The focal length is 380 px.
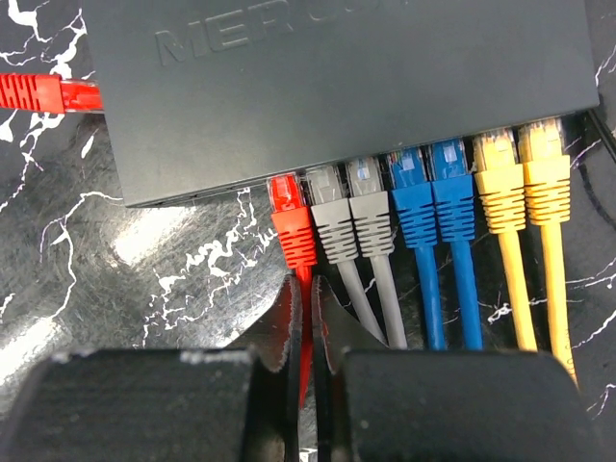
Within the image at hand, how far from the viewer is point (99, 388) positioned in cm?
3.2

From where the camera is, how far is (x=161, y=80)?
12.8 centimetres

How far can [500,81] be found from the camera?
0.384 ft

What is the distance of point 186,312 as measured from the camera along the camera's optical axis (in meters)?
0.16

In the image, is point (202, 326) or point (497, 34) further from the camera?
point (202, 326)

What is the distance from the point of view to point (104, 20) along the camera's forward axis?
0.13m

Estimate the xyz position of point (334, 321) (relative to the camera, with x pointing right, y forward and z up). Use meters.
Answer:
(0.006, 0.096, -0.022)

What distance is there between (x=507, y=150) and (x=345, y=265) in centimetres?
6.7

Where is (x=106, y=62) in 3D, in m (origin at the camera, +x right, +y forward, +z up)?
(-0.072, 0.130, 0.060)

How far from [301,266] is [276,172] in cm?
3.6

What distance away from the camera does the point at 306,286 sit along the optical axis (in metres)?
0.14

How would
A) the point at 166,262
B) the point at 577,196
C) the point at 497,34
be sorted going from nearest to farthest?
the point at 497,34 < the point at 577,196 < the point at 166,262

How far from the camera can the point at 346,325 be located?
0.306 feet

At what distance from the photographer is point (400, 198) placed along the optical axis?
0.13 meters

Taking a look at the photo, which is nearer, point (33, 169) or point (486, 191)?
point (486, 191)

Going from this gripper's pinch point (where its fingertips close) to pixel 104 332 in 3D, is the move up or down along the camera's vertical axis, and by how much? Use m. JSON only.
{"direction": "down", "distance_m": 0.024}

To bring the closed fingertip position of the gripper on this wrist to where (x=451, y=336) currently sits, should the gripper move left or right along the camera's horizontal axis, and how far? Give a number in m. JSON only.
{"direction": "right", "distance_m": 0.058}

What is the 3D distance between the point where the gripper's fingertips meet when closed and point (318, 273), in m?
0.007

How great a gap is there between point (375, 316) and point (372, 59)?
0.309 ft

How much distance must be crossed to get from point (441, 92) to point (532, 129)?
33 mm

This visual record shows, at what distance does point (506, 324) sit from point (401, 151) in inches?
3.19

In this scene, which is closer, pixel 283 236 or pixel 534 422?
pixel 534 422

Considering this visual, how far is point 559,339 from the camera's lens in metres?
0.14

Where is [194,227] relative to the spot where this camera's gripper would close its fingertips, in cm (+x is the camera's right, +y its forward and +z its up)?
(-4.7, 0.9, 2.2)

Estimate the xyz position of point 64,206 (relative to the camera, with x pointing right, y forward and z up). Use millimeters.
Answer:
(-109, 164, 13)

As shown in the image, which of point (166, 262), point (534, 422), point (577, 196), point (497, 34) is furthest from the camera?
point (166, 262)

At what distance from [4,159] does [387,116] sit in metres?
0.17
